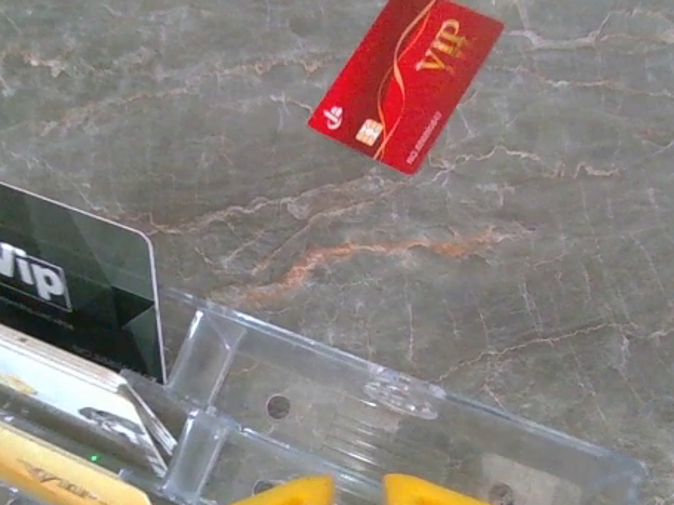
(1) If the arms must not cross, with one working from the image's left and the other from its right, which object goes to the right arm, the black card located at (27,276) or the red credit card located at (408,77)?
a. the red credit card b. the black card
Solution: a
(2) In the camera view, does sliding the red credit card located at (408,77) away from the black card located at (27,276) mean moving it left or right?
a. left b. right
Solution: b
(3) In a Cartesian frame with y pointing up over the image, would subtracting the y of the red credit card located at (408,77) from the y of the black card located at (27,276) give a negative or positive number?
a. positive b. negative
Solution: b
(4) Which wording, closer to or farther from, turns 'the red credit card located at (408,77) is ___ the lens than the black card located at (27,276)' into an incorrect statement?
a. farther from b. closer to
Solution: b
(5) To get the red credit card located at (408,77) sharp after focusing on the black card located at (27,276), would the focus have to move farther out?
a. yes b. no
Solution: a
